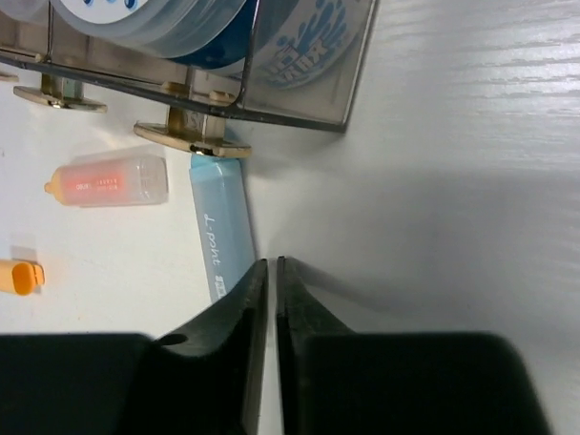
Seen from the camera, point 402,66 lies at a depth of 11.8 centimetres.
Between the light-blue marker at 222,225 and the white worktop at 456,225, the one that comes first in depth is the white worktop.
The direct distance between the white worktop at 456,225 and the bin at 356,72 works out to 5.9 centimetres.
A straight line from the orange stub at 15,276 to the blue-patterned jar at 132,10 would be 24.7 centimetres long.
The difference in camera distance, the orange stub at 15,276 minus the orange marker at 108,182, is 6.7 centimetres.
